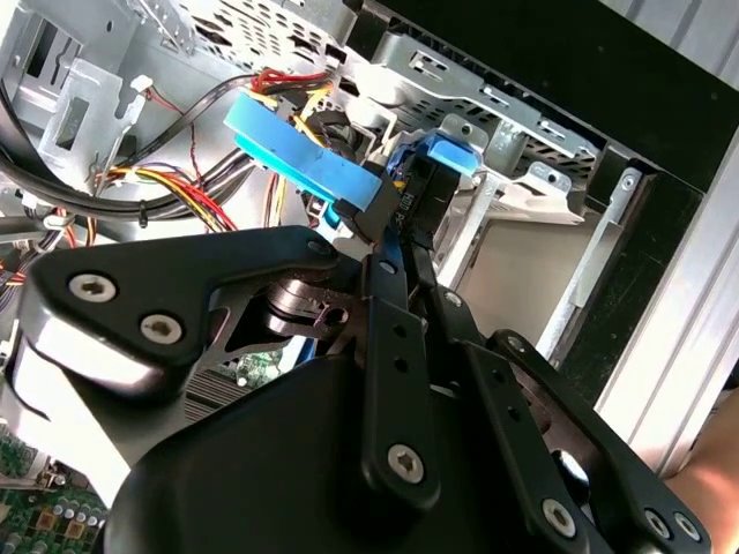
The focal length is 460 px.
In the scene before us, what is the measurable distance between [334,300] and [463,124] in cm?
8.5

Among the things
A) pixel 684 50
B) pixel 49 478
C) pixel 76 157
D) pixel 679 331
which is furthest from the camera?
pixel 679 331

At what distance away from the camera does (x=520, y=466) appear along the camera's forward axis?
0.238 ft

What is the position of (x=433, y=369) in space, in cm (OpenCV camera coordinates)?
(1.6, 2.3, 11.1)

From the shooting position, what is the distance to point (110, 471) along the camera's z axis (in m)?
0.063

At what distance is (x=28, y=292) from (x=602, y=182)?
0.160 m

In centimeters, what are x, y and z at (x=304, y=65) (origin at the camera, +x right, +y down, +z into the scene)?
(-3.0, -10.0, 21.7)

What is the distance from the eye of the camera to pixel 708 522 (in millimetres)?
353

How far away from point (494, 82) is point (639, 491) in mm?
118

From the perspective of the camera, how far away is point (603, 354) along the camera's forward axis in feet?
0.518

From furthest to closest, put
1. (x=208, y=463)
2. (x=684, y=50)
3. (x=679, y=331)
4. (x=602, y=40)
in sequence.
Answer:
(x=679, y=331) > (x=684, y=50) > (x=602, y=40) > (x=208, y=463)

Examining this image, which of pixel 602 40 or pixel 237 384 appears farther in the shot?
pixel 237 384

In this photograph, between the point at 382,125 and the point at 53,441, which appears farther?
the point at 382,125

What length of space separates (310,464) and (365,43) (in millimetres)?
123

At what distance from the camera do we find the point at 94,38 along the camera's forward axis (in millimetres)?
233

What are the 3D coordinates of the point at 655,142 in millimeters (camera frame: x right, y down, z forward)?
(95, -44, 150)

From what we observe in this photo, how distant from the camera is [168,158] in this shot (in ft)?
0.945

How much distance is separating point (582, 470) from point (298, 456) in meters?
0.070

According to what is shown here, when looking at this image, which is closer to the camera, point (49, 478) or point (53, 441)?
point (53, 441)

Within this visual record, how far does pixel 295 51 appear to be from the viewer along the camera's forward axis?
20.5 cm

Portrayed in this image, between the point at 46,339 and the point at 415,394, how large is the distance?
0.184 feet

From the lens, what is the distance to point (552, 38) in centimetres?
14.0

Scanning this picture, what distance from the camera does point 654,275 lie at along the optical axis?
6.15 inches
